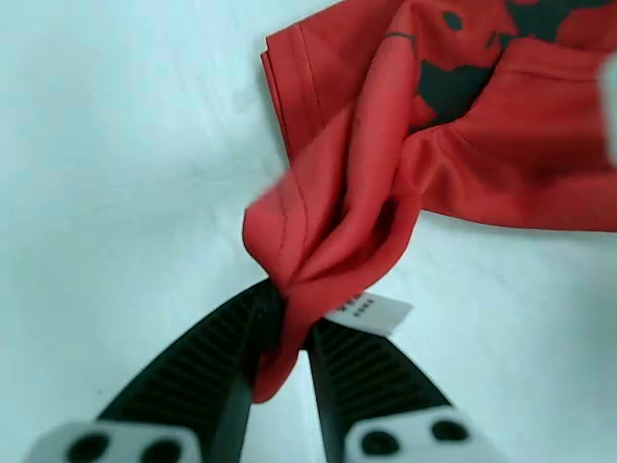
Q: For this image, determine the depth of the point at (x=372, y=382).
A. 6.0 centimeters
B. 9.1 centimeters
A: B. 9.1 centimeters
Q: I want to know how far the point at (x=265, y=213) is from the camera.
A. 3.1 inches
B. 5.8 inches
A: B. 5.8 inches
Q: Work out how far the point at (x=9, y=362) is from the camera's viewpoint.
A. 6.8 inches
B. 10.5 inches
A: B. 10.5 inches
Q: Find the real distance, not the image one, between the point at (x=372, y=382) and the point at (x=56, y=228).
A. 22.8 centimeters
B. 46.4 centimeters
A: A. 22.8 centimeters
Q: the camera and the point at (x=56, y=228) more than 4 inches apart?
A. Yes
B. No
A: A. Yes
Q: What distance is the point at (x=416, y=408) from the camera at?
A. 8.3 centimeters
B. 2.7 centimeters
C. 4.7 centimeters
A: A. 8.3 centimeters
